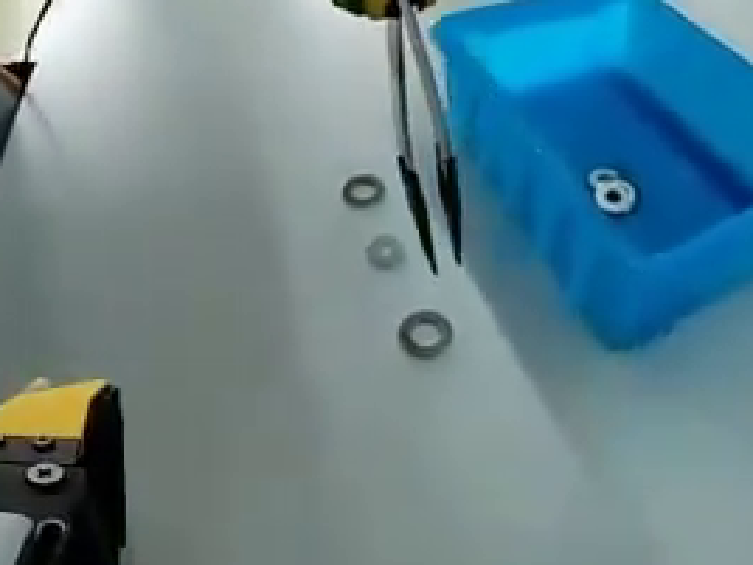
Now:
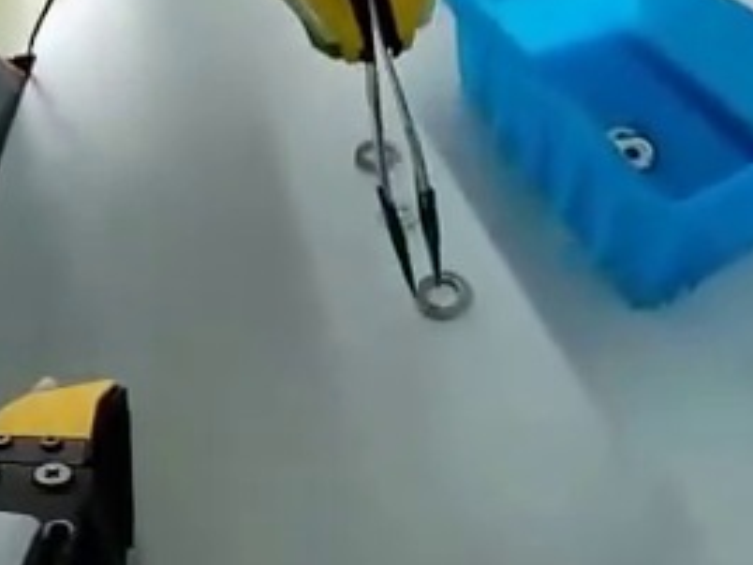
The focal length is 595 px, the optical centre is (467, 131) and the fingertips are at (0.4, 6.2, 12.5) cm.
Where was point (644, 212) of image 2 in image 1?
[621, 264]
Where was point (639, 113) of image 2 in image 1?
[622, 155]
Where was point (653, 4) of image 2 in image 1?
[640, 43]
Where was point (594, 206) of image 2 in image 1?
[573, 252]
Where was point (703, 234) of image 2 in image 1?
[680, 284]
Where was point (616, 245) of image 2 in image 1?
[593, 294]
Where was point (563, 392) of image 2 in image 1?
[541, 432]
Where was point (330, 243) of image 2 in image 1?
[316, 274]
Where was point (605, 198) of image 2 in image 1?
[583, 246]
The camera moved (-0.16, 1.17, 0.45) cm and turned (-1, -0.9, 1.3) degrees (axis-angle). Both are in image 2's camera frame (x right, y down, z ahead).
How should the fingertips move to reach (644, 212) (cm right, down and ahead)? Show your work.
Match in image 1: (621, 264)
Lens distortion: small
Corrected for the turn = (621, 264) rotated by (1, 0.9, -1.3) degrees = (633, 250)
Shift in y = 250 - 212 = 38 px
Pixels from centre = 250 - 131 = 119 px
Depth = (focal length * move down - pixels from centre * move ahead) / shift = (595 * 1.17 - 119 * 0.45) / 38 = (696.15 - 53.55) / 38 = 642.6 / 38 = 16.9 cm
Right of the camera ≈ 5.2 cm
Down from the camera ≈ 2.4 cm
From the fingertips = (right, down, depth) - fingertips = (5.2, 2.4, 16.9) - (0.4, 6.2, 12.5) = (4.8, -3.8, 4.4) cm
Would closing now pinch that exact spot? no
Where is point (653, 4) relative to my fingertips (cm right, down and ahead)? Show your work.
Match in image 1: (640, 43)
Lens distortion: too large to triangulate
Depth ≈ 30.0 cm
Right of the camera ≈ 9.8 cm
Down from the camera ≈ -6.7 cm
From the fingertips = (right, down, depth) - fingertips = (9.8, -6.7, 30.0) - (0.4, 6.2, 12.5) = (9.4, -12.9, 17.5) cm
Would closing now pinch that exact spot? no
